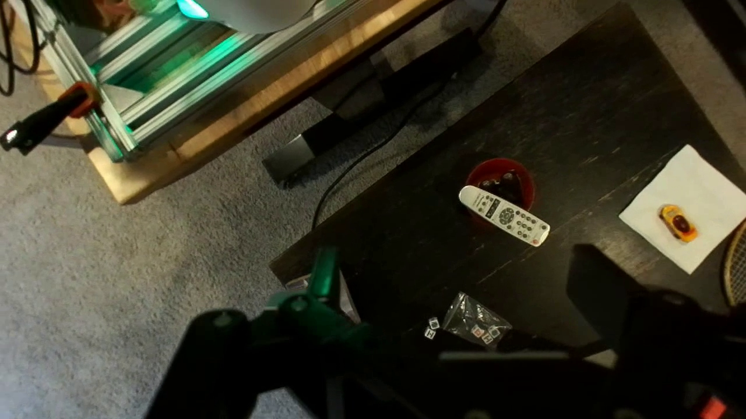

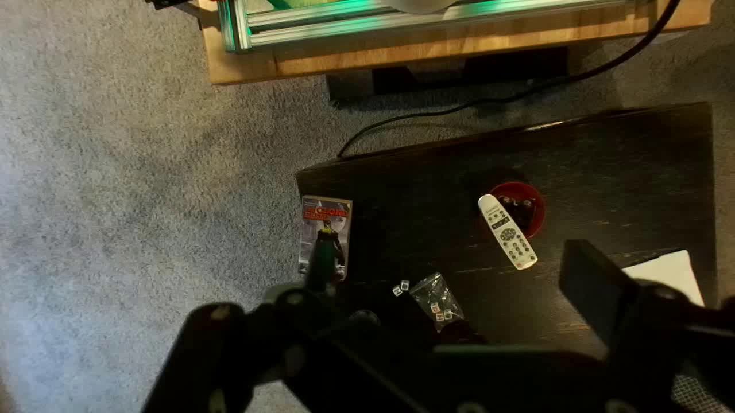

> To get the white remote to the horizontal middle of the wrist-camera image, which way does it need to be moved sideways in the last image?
Left
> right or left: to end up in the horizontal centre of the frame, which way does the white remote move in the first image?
Left
